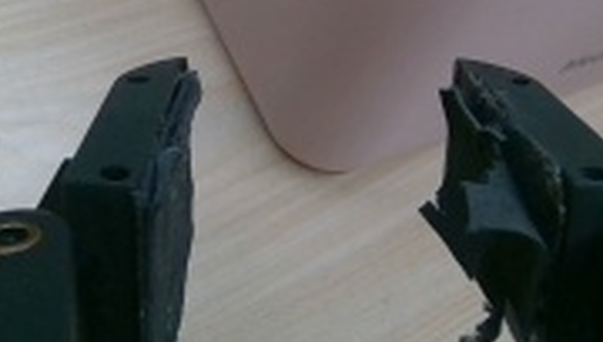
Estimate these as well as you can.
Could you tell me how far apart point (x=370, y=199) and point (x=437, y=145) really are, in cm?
3.0 cm
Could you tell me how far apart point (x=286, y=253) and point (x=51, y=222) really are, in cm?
12.7 cm
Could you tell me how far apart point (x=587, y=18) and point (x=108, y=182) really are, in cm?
15.5 cm
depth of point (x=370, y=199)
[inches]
8.3 in
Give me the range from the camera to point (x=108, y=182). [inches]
3.0 in
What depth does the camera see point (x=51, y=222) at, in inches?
2.9 in
